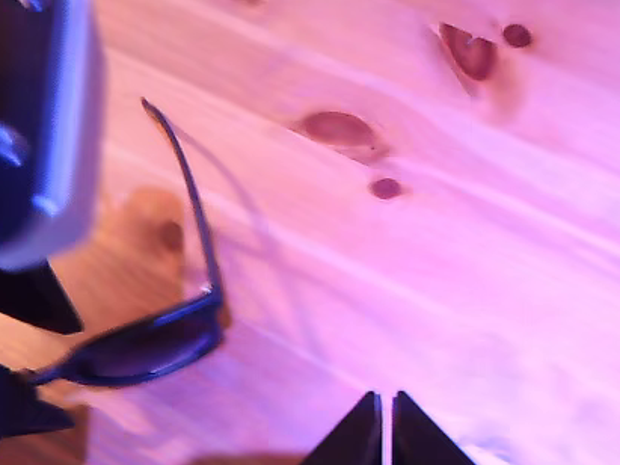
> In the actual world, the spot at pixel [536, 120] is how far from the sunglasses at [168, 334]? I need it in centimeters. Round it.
Around 20 centimeters
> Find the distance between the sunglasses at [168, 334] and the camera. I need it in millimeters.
Around 300 millimeters
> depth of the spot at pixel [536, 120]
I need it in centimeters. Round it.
Around 33 centimeters
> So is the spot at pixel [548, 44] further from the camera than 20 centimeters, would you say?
Yep
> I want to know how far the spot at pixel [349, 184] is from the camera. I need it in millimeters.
Around 326 millimeters
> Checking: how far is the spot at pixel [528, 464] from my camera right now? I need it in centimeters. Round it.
Around 26 centimeters
